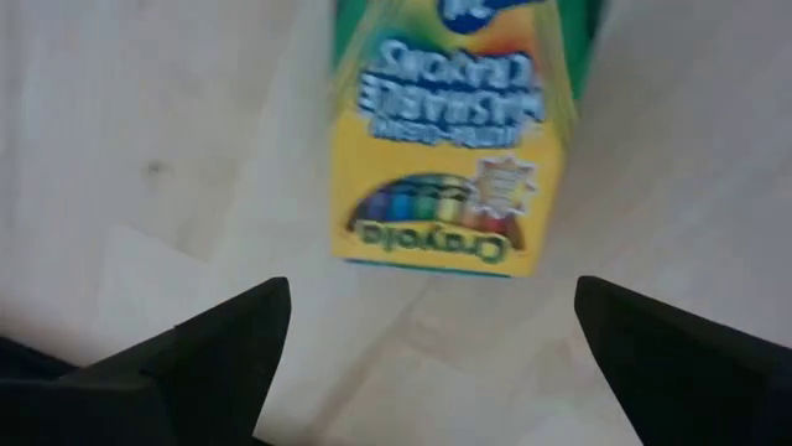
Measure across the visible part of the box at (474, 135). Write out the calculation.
Actual span ≈ 6.9 cm
Edge pixels: (331, 130), (566, 139)
Span in pixels = √((566 - 331)² + (139 - 130)²) = 235 px
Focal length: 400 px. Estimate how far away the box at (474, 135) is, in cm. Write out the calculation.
Distance = focal length × actual span / span in pixels = 400 × 6.9 / 235 = 11.7 cm
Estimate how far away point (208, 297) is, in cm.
19.2
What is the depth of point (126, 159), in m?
0.162
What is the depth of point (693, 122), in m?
0.136
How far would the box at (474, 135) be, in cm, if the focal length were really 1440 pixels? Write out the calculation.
Distance = focal length × actual span / span in pixels = 1440 × 6.9 / 235 = 42.3 cm
